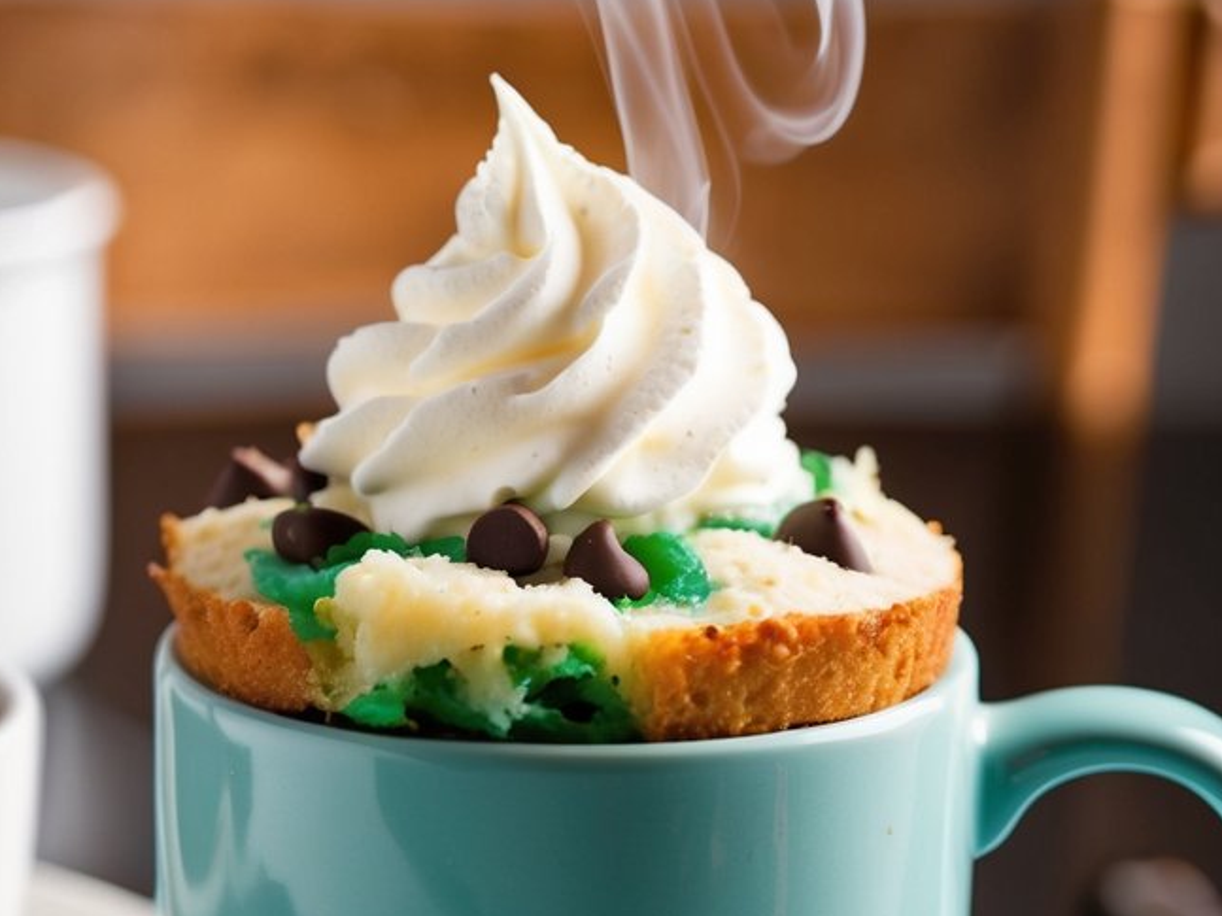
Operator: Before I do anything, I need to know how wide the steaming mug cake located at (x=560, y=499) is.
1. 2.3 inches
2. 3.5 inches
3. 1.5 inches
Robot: 2
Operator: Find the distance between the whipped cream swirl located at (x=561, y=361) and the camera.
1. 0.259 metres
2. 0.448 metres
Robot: 2
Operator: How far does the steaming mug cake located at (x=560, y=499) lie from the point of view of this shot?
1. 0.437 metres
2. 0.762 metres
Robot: 1
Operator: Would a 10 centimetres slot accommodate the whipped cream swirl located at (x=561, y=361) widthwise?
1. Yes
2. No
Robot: 1
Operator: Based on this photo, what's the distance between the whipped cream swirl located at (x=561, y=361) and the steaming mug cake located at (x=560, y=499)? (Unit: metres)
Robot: 0.020 metres
